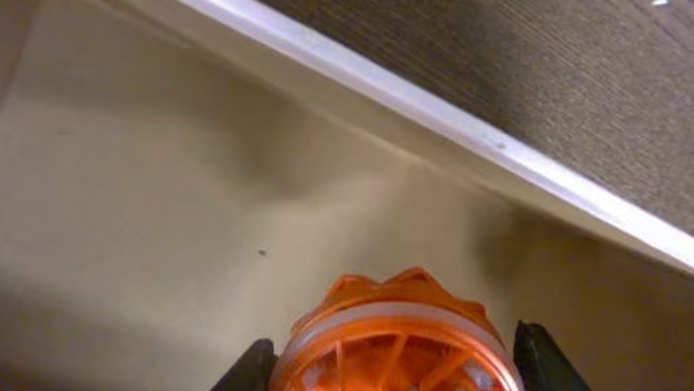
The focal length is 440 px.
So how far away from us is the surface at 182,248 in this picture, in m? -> 0.155
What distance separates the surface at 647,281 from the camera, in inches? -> 6.9
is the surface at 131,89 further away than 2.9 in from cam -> yes
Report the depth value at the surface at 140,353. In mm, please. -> 160
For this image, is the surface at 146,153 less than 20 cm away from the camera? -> yes
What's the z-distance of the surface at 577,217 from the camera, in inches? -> 6.5
